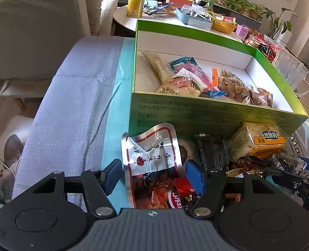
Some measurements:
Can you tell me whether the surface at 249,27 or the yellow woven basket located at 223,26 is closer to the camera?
The yellow woven basket located at 223,26, it seems.

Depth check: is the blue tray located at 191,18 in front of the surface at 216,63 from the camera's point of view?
No

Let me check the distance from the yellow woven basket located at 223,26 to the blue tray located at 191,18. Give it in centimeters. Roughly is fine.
Around 23 cm.

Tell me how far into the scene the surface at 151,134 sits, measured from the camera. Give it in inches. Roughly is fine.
It's about 7 in away.

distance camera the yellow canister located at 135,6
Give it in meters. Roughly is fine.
0.67 m or so.

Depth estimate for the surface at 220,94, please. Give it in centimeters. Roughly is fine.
It's about 25 cm away.

